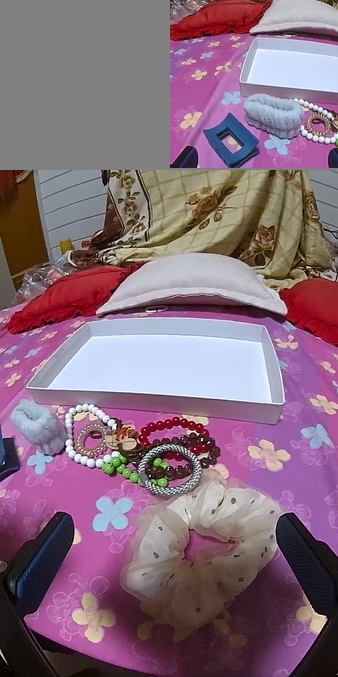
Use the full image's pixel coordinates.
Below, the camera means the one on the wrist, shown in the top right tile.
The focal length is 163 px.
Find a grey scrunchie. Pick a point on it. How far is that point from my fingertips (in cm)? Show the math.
Where the fingertips would meet: at (262, 148), depth ≈ 13.1 cm
Grey scrunchie: at (274, 118), depth ≈ 20.5 cm
Ahead = object depth - fingertip depth = 20.5 - 13.1 = 7.4 cm
Right of the fingertips ≈ 1.5 cm
Down from the fingertips ≈ -1.9 cm
Total distance = √(ahead² + right² + down²) = √(7.4² + 1.5² + (-1.9)²) = 7.8 cm
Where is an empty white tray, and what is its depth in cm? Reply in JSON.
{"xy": [317, 93], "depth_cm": 26.4}
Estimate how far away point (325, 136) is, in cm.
23.1
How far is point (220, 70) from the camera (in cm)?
35.9
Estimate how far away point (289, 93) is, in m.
0.272
